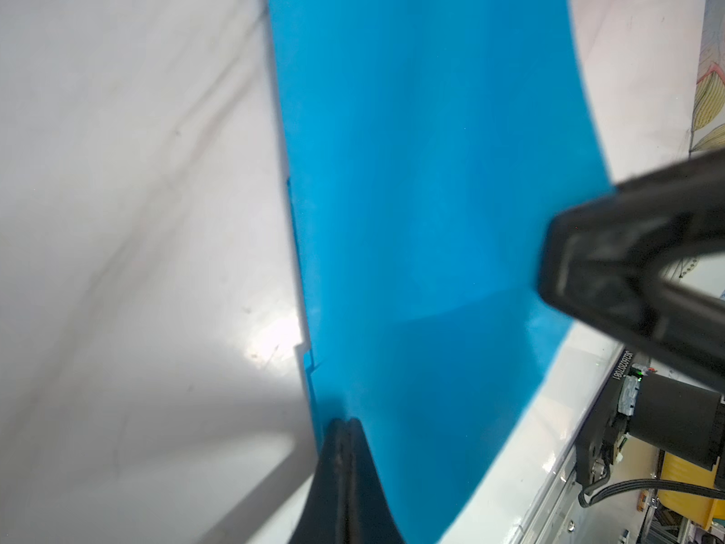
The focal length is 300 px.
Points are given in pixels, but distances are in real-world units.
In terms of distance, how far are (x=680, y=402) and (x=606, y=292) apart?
35.4cm

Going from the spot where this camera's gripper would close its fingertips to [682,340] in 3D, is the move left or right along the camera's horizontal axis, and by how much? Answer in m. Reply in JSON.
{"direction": "right", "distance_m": 0.055}

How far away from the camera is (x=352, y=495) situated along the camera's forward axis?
0.218ft

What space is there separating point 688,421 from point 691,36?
0.350 metres

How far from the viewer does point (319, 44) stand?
67 mm

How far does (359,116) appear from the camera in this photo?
7.4 cm

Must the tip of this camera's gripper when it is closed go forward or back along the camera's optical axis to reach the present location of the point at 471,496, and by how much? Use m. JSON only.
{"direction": "forward", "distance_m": 0.072}

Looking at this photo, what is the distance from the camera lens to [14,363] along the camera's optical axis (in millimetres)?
49

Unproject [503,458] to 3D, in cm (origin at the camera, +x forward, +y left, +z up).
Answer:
(18.6, -8.2, -10.2)

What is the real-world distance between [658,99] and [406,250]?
0.337m

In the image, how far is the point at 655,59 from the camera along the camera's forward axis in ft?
0.840

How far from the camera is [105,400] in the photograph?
0.058 metres

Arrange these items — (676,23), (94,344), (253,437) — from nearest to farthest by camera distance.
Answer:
(94,344) → (253,437) → (676,23)

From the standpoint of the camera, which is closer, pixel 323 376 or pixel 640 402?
pixel 323 376

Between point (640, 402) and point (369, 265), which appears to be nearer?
point (369, 265)

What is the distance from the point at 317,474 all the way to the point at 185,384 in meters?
0.037

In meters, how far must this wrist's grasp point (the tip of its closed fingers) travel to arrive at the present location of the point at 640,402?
0.346

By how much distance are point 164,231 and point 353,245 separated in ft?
0.148

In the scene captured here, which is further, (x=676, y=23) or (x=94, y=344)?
(x=676, y=23)

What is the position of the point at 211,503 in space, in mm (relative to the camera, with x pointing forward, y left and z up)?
(77, 39, -56)

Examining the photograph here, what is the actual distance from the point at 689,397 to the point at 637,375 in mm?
35

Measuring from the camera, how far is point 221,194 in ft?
0.210

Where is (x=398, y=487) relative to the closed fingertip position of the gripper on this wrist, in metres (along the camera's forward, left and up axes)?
(0.029, -0.020, -0.031)

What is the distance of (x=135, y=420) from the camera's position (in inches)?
2.45

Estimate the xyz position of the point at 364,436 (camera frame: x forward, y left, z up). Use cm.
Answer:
(8.6, 0.0, -4.3)

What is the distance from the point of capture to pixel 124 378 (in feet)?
0.195

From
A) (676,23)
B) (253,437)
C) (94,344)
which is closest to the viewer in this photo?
(94,344)
